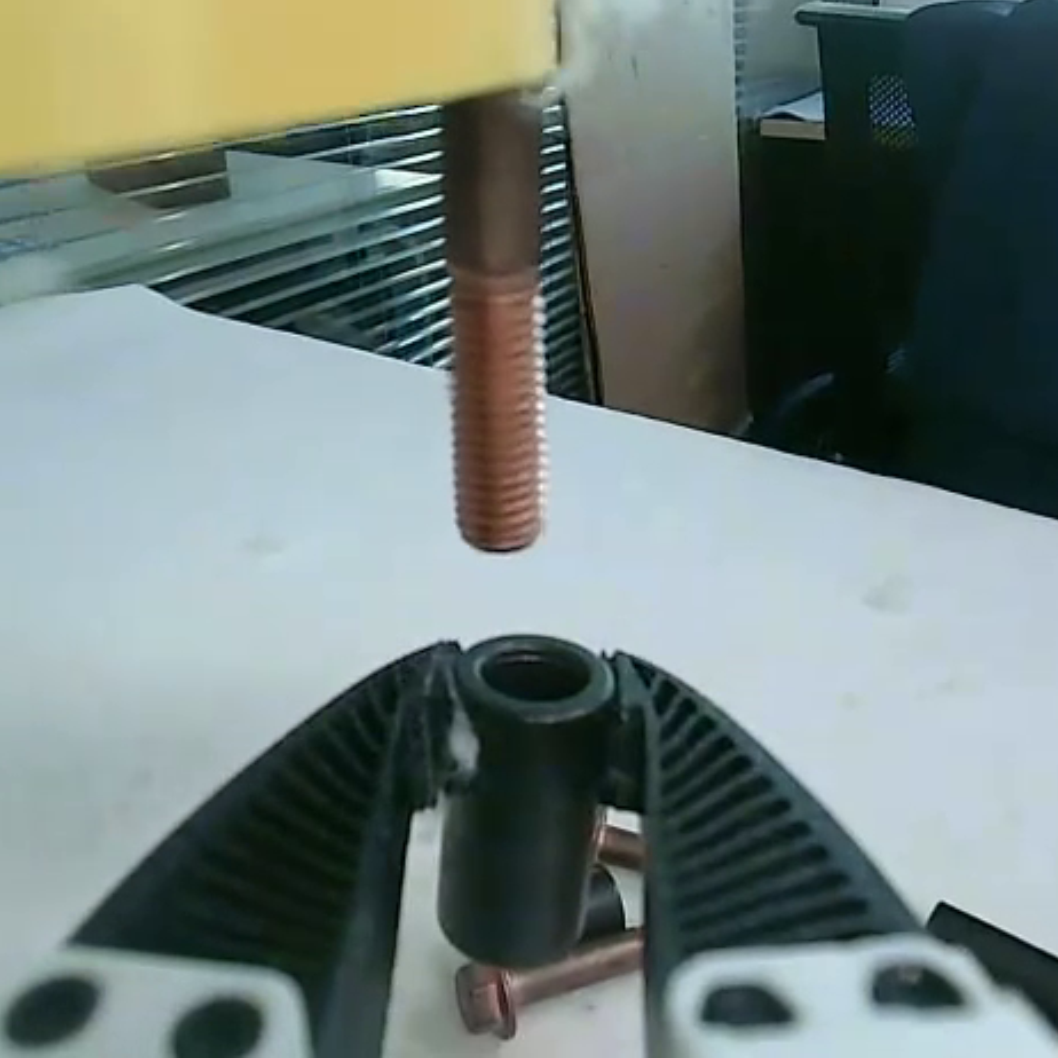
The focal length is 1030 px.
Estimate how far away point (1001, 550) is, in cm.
41.6
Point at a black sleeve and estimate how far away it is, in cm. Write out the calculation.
Pixel: (523, 798)
Endpoints: (524, 970), (537, 638)
Size in the image = √((537 - 524)² + (970 - 638)²) = 332 px
True size ≈ 4.2 cm
Depth = focal length · true size / size in the image = 1030 · 4.2 / 332 = 13.0 cm
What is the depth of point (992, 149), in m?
0.54
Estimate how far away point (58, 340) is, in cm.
65.6
